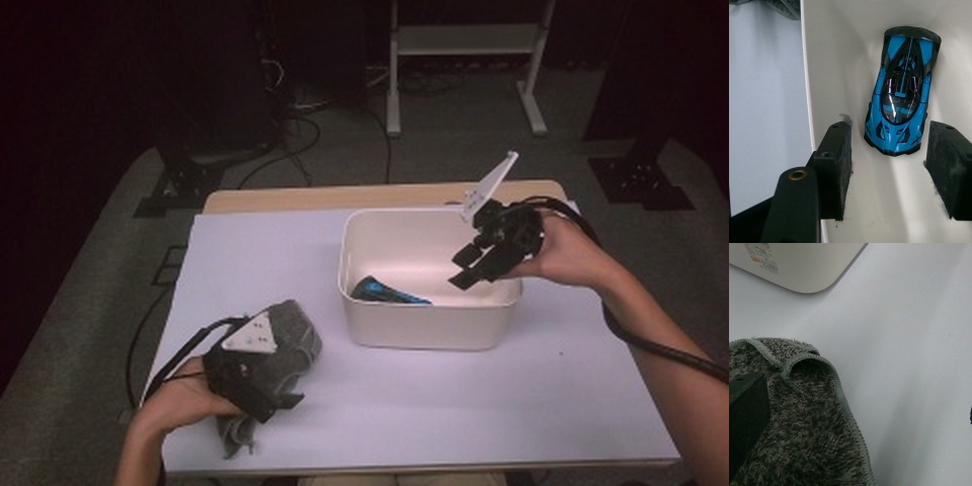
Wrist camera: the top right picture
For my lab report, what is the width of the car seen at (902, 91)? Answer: ~6.3 centimeters
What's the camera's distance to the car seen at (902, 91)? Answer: ~24.7 centimeters
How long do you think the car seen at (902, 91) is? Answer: ~15.3 centimeters
